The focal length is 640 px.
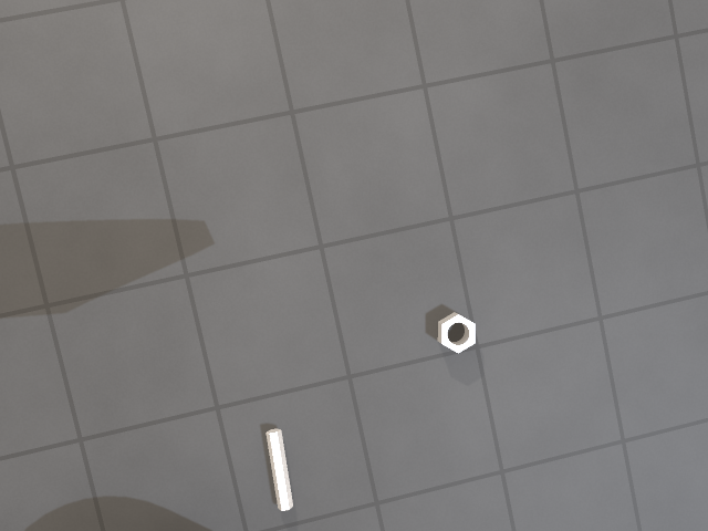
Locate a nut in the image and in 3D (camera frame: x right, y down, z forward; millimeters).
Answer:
[466,337], at (43, 28, 242)

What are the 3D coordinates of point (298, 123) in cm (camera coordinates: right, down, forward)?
(-2.1, -5.3, 23.6)

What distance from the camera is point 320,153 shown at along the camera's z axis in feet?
0.78

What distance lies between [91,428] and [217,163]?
108 millimetres

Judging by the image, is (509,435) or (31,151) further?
(509,435)

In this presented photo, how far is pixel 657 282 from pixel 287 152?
15.4 cm

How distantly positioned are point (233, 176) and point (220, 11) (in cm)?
6.0

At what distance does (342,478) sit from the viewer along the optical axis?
244mm

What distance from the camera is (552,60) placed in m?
0.24

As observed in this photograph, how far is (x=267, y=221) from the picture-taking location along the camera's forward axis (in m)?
0.24

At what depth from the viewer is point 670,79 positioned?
0.815ft

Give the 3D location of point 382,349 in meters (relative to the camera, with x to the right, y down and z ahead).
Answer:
(0.011, 0.032, 0.243)

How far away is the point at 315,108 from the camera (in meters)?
0.24

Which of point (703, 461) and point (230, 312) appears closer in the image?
point (230, 312)

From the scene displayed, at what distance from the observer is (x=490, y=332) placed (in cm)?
24.7

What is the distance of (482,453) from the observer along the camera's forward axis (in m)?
0.25

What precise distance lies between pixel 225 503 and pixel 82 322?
8.6 cm
